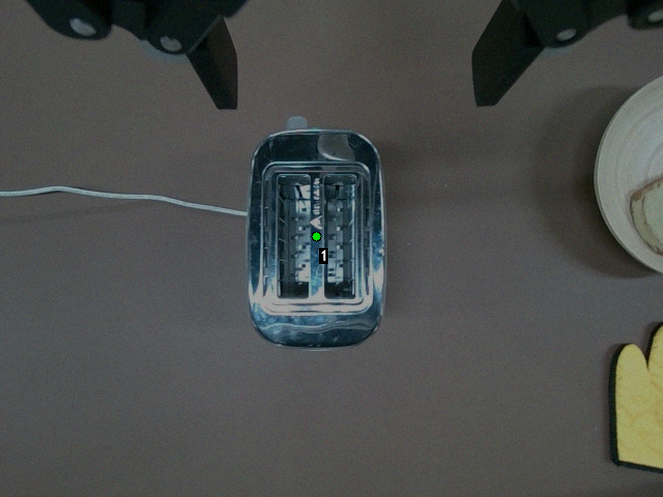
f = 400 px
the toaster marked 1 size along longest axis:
244 mm
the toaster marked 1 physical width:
154 mm
